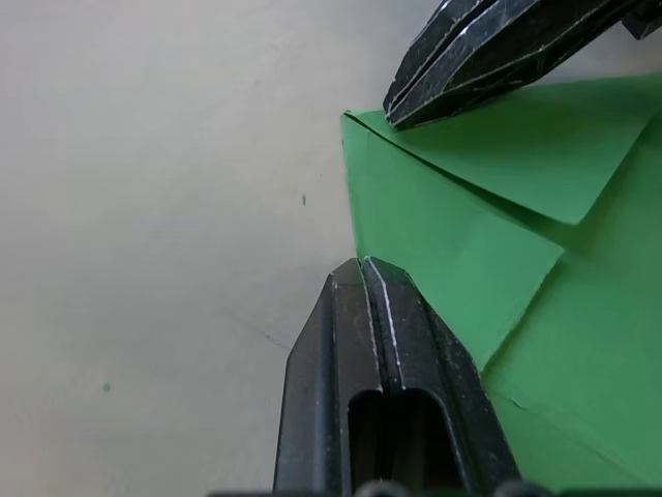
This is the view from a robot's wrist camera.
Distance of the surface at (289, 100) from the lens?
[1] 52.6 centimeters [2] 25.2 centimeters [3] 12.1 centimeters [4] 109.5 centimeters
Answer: [3] 12.1 centimeters
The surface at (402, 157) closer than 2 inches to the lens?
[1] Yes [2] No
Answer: [2] No
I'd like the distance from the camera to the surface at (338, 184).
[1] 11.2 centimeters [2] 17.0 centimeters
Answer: [1] 11.2 centimeters
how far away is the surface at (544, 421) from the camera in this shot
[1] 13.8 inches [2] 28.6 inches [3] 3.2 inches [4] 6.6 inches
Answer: [3] 3.2 inches
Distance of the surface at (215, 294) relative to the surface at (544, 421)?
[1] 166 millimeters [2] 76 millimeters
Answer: [2] 76 millimeters
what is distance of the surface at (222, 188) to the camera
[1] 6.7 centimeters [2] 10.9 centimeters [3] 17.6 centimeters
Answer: [2] 10.9 centimeters
